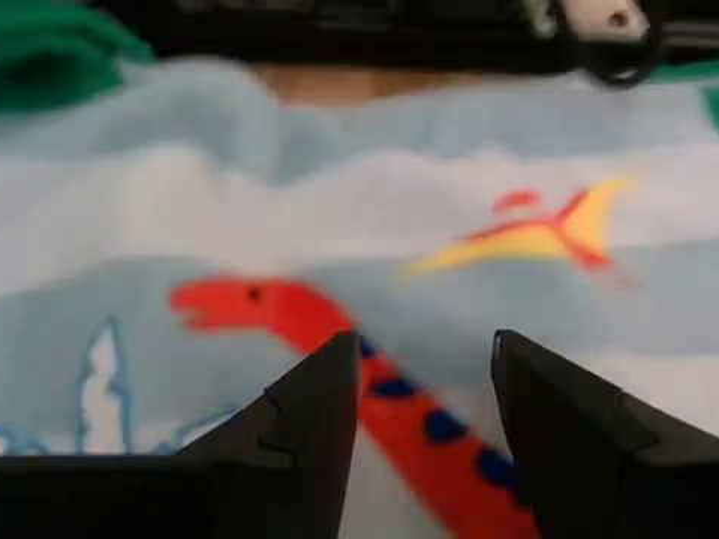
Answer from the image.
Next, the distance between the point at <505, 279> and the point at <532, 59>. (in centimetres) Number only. 14.4
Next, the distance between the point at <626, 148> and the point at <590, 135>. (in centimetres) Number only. 1.5
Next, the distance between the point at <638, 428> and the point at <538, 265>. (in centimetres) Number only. 8.7
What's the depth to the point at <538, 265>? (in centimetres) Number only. 14.4
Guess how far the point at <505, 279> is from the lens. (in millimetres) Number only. 141
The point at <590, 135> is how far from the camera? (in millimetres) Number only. 189
